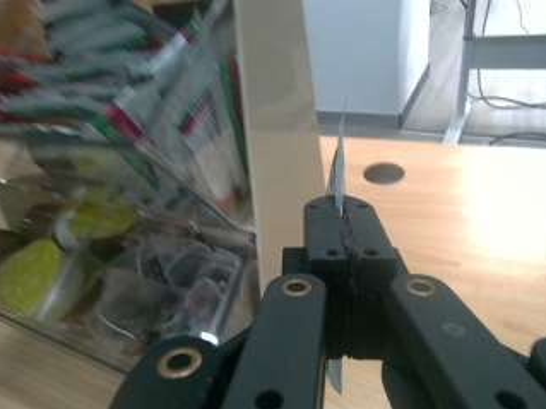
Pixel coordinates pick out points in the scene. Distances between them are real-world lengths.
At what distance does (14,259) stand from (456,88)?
2.378 metres

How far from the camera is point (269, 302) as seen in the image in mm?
66

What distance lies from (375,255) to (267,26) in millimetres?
146

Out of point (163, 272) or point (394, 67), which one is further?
point (394, 67)

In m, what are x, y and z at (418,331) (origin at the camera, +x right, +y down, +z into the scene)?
(0.023, 0.020, 0.056)

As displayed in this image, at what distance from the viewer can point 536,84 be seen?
201.9cm

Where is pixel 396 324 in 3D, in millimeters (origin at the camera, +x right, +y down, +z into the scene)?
(22, 22, 65)

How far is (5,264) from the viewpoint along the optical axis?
0.956 ft

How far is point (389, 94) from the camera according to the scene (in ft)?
5.903

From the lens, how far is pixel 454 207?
1.220ft

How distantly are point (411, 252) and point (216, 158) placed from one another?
0.229 m

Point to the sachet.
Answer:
(336, 175)

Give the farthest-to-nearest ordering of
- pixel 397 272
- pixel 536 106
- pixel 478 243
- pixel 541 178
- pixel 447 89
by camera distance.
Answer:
1. pixel 447 89
2. pixel 536 106
3. pixel 541 178
4. pixel 478 243
5. pixel 397 272

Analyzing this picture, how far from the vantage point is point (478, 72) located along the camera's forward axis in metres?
2.208

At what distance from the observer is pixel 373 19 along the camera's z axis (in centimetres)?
162.2

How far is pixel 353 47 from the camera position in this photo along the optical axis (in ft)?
5.677

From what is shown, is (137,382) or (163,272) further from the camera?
(163,272)

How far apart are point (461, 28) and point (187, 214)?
3.665 m
